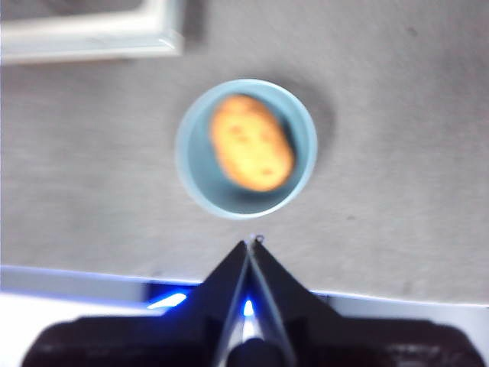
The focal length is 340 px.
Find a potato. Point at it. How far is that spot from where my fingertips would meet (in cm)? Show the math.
Where the fingertips would meet: at (250, 248), depth ≈ 13.4 cm
Potato: at (251, 142), depth ≈ 29.6 cm
Forward = object depth - fingertip depth = 29.6 - 13.4 = 16.2 cm
Right of the fingertips ≈ 0.1 cm
Down from the fingertips ≈ -6.0 cm
Straight-line distance = √(forward² + right² + down²) = √(16.2² + 0.1² + (-6.0)²) = 17.3 cm
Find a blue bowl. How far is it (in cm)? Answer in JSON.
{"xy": [196, 164], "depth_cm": 32.4}
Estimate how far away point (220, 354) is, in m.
0.074
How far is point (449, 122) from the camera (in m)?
0.321
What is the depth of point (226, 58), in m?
0.370
